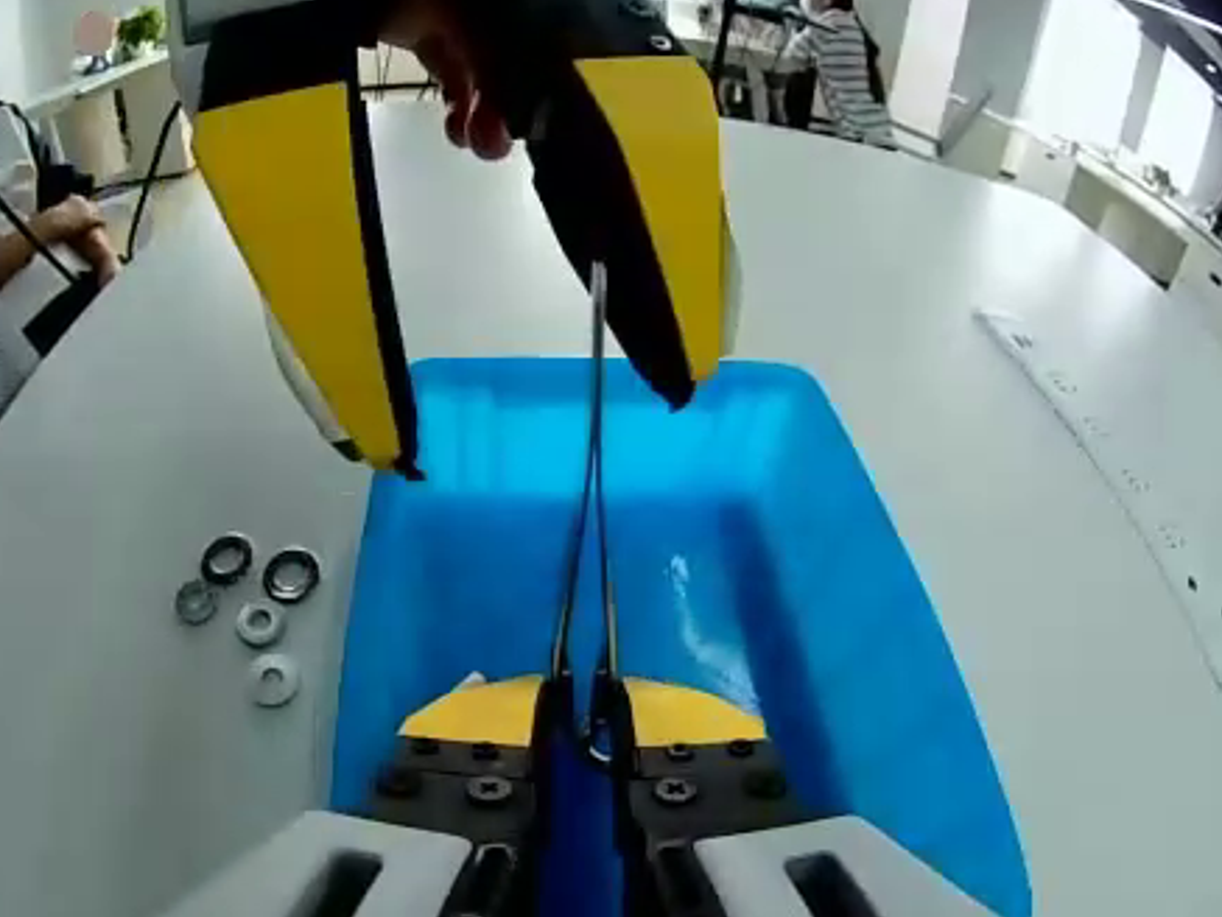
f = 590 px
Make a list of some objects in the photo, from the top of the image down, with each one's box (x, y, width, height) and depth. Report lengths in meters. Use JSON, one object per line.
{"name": "white cabinet", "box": [1015, 140, 62, 64], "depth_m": 2.151}
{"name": "metal ring", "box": [201, 531, 53, 56], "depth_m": 0.158}
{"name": "metal ring", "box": [260, 548, 62, 56], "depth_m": 0.159}
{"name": "metal ring", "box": [173, 579, 45, 47], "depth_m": 0.145}
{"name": "metal ring", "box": [235, 601, 50, 48], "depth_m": 0.145}
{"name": "metal ring", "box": [249, 654, 50, 53], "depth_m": 0.134}

